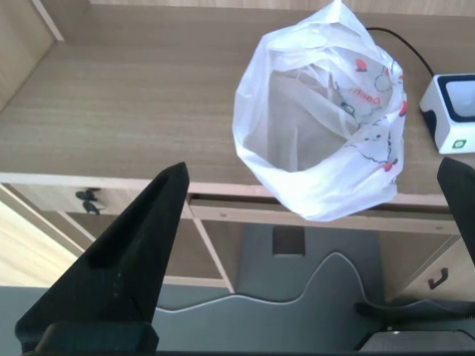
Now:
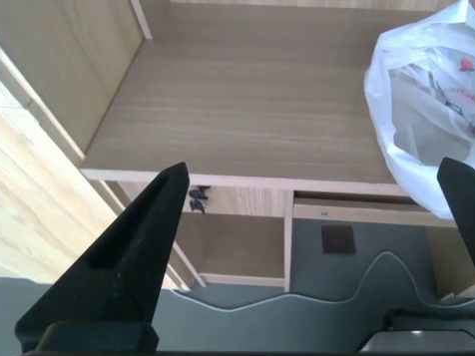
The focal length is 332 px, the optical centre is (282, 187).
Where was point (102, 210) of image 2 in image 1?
[4, 212]
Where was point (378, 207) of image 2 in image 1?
[273, 209]
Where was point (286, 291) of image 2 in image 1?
[232, 292]
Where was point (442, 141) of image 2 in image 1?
[329, 142]
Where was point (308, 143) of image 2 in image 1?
[193, 144]
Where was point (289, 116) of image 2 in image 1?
[181, 117]
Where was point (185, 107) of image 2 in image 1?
[79, 109]
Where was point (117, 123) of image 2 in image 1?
[8, 125]
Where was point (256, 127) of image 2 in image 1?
[146, 129]
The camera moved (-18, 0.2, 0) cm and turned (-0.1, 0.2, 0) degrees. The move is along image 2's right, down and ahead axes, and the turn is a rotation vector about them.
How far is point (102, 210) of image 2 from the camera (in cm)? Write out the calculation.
Match in image 1: (4, 212)
Lens distortion: small
With the camera's turn undone = (4, 212) rotated by (0.1, -0.2, 0) degrees = (2, 211)
Parallax in x = 2 - 102 = -100 px
Pixels from centre = 2 - 282 = -280 px
Depth = (focal length · move right - pixels from centre · move ahead) / parallax = (332 · (-18) - (-280) · 0) / (-100) = (-5976 - 0) / (-100) = -5976 / (-100) = 59.8 cm
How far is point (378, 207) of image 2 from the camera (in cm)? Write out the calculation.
Match in image 1: (273, 209)
Lens distortion: small
With the camera's turn undone = (273, 209) rotated by (0.1, -0.2, 0) degrees = (272, 208)
Parallax in x = 272 - 378 = -106 px
Pixels from centre = 272 - 282 = -10 px
Depth = (focal length · move right - pixels from centre · move ahead) / parallax = (332 · (-18) - (-10) · 0) / (-106) = (-5976 - 0) / (-106) = -5976 / (-106) = 56.4 cm
